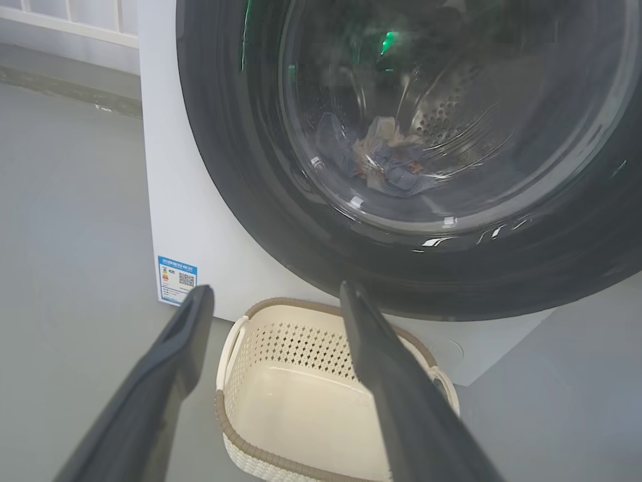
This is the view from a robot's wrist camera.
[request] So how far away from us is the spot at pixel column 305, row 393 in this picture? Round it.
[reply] 52 cm.
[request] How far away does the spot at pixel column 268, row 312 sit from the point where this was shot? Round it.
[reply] 46 cm.
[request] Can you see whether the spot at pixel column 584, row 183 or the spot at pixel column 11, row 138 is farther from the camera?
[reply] The spot at pixel column 11, row 138.
